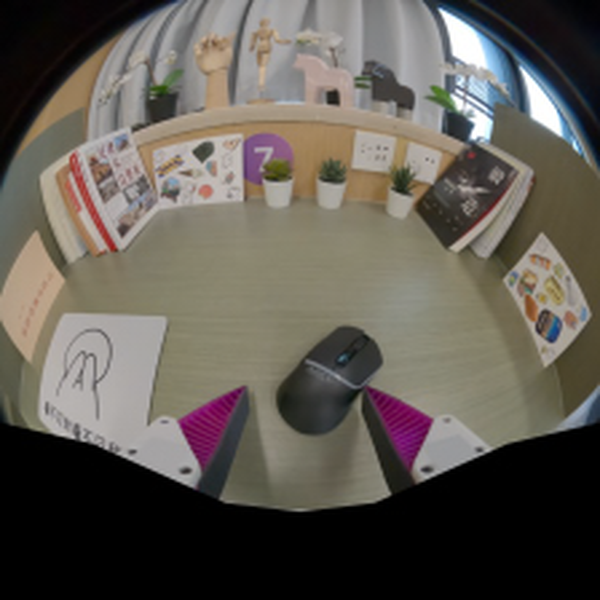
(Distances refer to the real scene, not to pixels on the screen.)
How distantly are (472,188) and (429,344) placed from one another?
339 millimetres

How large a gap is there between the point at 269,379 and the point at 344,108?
45.9cm

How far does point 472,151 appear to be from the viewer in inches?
12.34

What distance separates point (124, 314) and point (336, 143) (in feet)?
1.51

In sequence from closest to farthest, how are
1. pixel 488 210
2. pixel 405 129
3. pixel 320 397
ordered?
pixel 320 397 < pixel 488 210 < pixel 405 129

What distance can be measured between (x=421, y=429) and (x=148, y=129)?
60.7cm

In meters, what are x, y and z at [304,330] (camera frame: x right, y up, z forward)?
(0.004, -0.033, 0.246)

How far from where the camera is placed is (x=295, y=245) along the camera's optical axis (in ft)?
1.14

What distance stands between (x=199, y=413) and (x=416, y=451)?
110 millimetres

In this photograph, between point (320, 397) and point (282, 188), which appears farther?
point (282, 188)

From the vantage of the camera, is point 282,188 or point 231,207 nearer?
point 282,188

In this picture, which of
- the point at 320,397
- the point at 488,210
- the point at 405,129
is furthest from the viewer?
the point at 405,129

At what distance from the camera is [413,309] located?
272 millimetres

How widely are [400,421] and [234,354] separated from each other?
0.553 ft

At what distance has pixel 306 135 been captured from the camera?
367 mm

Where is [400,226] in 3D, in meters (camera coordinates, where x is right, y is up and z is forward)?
(0.194, 0.141, 0.411)

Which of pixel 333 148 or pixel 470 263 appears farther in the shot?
pixel 333 148

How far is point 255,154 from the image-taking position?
39.1 centimetres

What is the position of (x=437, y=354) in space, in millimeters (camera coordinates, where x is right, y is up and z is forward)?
(156, -63, 228)

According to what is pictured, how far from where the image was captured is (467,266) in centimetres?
34.6

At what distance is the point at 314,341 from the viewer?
23.7cm

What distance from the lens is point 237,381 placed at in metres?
0.20

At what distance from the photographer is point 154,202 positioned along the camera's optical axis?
1.362ft
